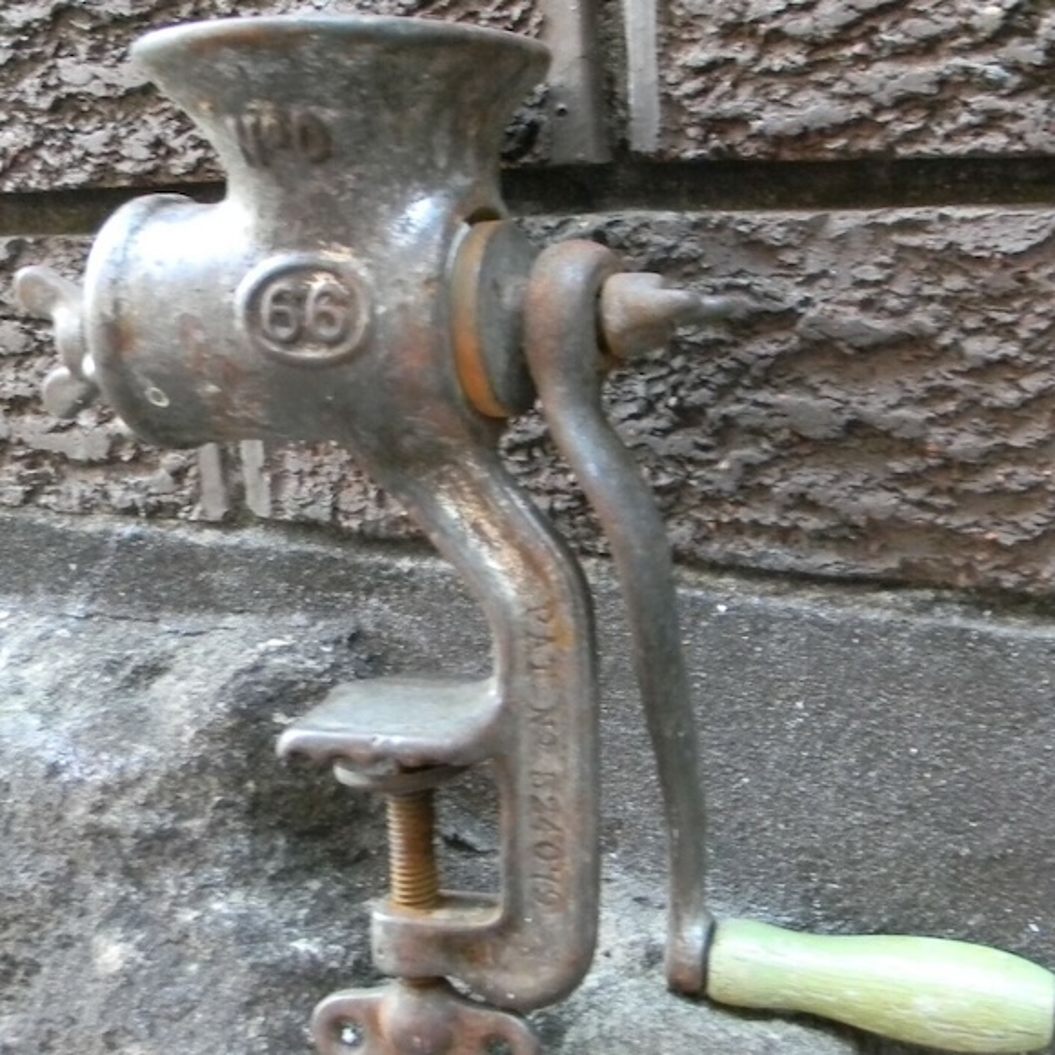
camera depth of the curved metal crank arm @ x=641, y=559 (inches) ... 17.8
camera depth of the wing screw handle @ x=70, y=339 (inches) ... 18.4
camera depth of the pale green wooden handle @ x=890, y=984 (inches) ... 19.1
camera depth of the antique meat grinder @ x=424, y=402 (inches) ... 17.6
